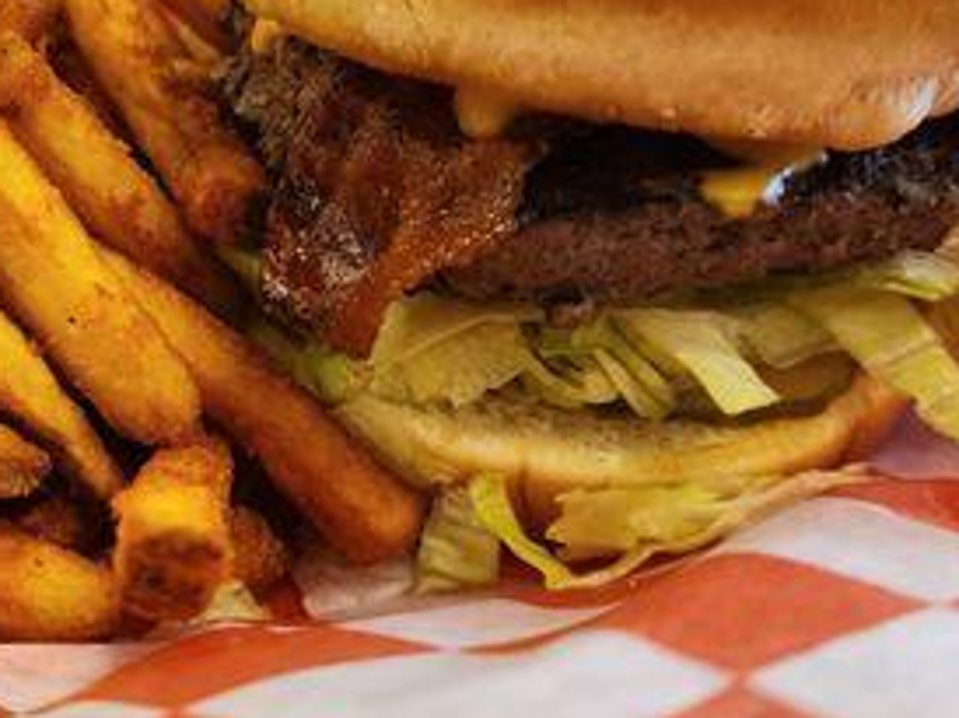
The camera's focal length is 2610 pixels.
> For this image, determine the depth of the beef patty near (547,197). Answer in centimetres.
About 34.3 centimetres.
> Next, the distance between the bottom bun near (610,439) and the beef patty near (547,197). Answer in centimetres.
I'd say 3.7 centimetres.
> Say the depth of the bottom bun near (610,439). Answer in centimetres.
The depth is 35.7 centimetres.
